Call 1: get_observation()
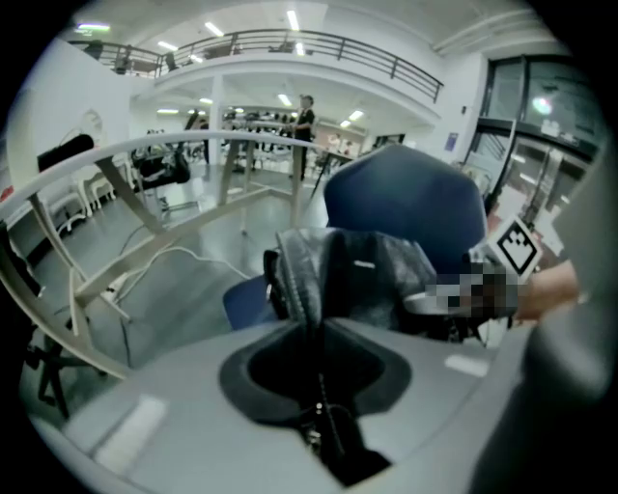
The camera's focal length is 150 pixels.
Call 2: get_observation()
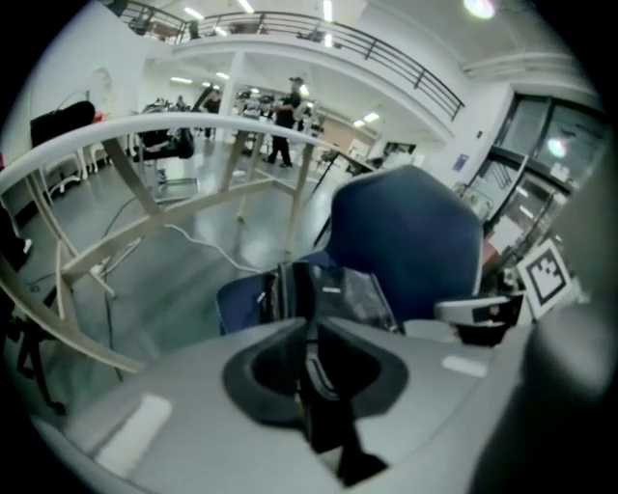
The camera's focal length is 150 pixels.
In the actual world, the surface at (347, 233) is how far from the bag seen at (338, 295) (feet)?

0.7

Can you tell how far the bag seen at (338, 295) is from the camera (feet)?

0.8

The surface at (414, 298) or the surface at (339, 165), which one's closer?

surface at (414, 298)

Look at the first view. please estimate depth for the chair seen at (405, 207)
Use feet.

1.0

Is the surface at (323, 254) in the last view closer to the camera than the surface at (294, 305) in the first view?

No

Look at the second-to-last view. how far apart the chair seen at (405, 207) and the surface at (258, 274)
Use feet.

2.8

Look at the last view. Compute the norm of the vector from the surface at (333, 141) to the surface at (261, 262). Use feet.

19.0

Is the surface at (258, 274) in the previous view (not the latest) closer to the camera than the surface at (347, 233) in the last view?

No

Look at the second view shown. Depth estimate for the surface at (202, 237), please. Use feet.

2.9

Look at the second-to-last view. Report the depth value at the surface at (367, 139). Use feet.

14.6

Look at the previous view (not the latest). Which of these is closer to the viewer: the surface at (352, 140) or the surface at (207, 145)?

surface at (207, 145)

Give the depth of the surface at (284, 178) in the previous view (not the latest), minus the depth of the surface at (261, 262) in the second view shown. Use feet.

7.1

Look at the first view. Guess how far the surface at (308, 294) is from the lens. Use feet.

0.3

